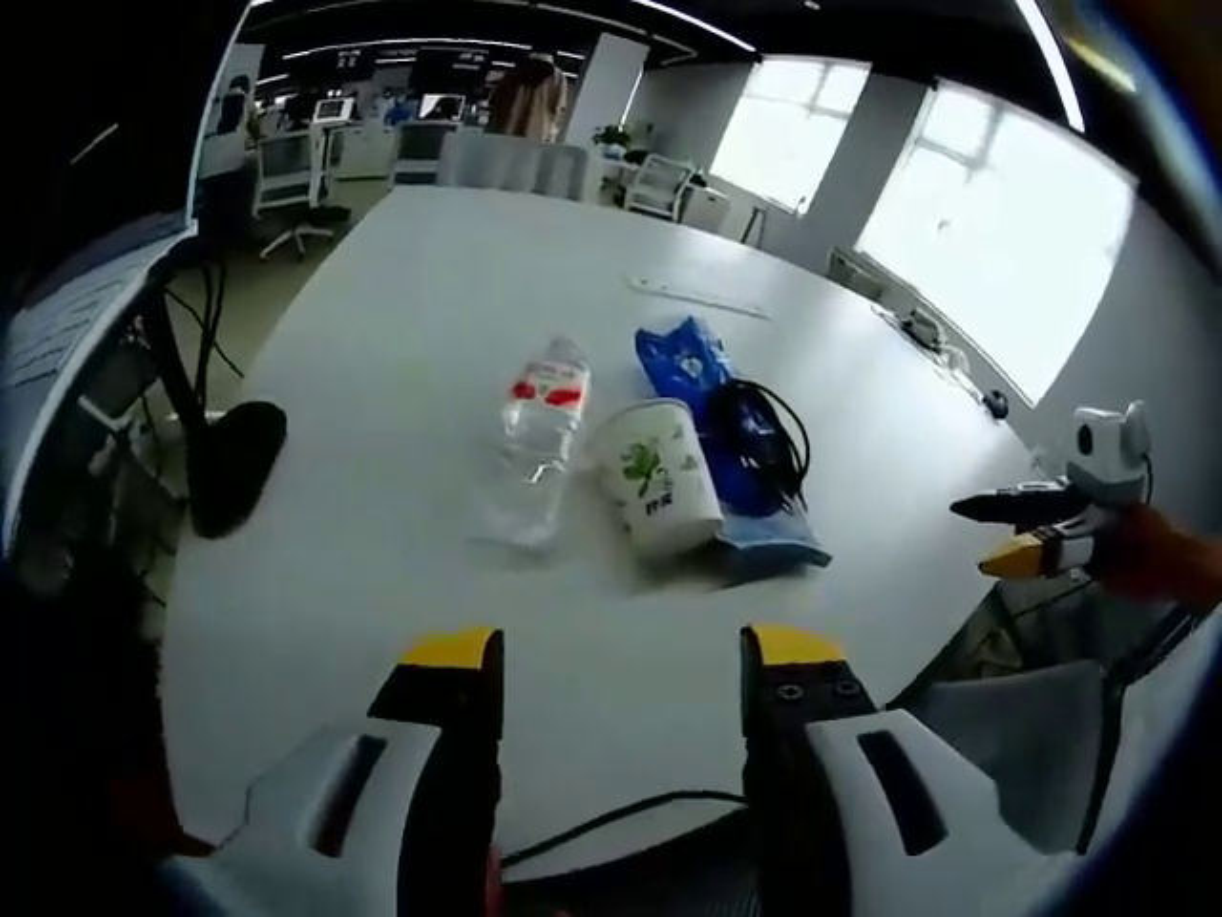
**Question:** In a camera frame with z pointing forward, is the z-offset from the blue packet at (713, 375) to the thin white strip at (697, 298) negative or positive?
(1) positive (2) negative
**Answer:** (1) positive

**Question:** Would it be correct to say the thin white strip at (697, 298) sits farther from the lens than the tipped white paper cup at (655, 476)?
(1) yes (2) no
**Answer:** (1) yes

